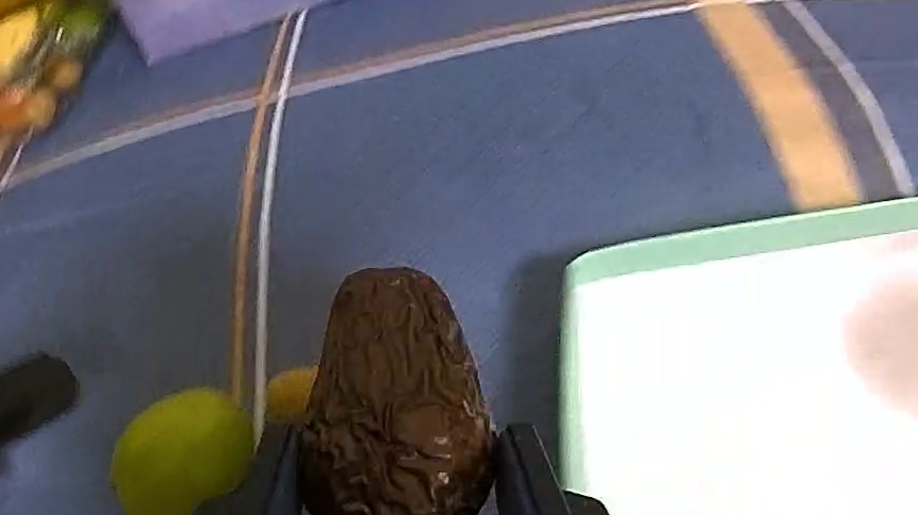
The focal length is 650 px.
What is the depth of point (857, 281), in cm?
16.9
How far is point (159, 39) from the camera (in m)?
0.349
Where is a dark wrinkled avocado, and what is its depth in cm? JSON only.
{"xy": [398, 425], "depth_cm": 10.8}
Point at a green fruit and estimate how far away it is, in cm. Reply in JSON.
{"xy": [185, 448], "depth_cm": 18.5}
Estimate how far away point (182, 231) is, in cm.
27.2
